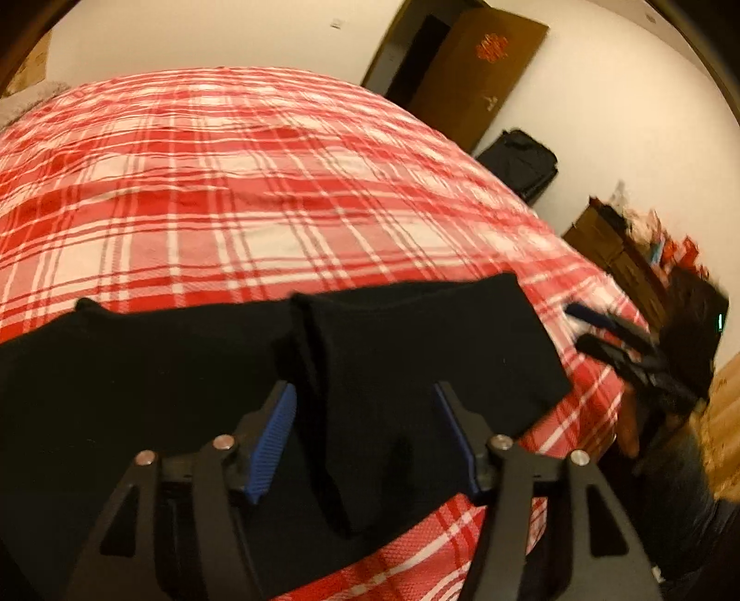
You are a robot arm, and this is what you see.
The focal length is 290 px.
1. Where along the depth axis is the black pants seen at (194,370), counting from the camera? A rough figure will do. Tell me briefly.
I'd say 0.12 m.
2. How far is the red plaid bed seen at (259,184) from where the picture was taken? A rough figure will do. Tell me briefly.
About 0.26 m from the camera.
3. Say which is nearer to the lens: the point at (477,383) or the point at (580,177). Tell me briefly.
The point at (477,383), by the look of it.
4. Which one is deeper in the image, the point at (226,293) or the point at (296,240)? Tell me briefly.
The point at (296,240) is further away.
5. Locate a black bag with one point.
(518,162)
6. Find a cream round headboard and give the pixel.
There isn't a cream round headboard in this view.
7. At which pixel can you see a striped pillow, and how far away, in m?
I can't see the striped pillow here.
